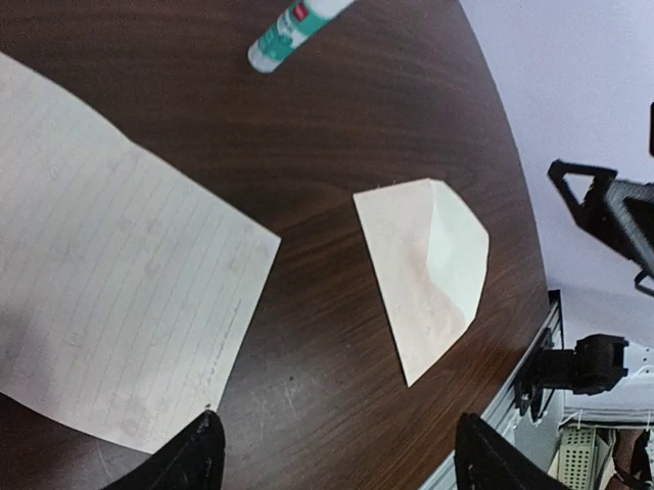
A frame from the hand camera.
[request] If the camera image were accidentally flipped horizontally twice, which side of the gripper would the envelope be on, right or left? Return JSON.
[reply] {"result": "right"}
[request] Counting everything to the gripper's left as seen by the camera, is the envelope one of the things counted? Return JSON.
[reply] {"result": "no"}
